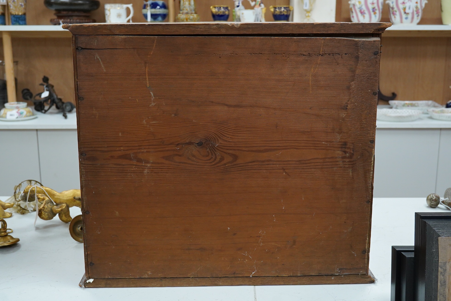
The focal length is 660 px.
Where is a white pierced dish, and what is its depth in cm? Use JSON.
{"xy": [415, 104], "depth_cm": 268.0}
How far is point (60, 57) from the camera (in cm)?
274.6
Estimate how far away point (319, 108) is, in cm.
140.7
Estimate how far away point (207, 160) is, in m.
1.41
